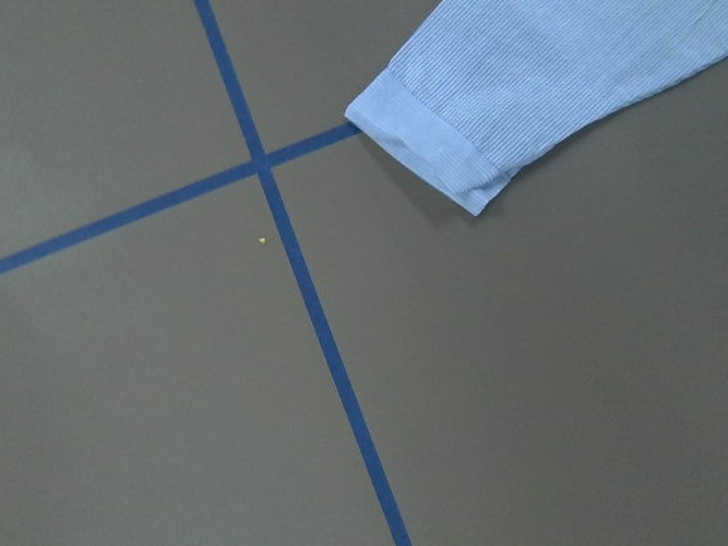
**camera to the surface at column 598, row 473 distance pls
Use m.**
0.384 meters

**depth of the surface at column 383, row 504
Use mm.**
385 millimeters

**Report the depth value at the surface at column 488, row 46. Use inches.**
16.0 inches

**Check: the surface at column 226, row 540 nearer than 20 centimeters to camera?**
no

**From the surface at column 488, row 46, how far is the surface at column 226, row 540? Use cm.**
37.7 centimeters

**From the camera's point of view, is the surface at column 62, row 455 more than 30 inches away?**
no

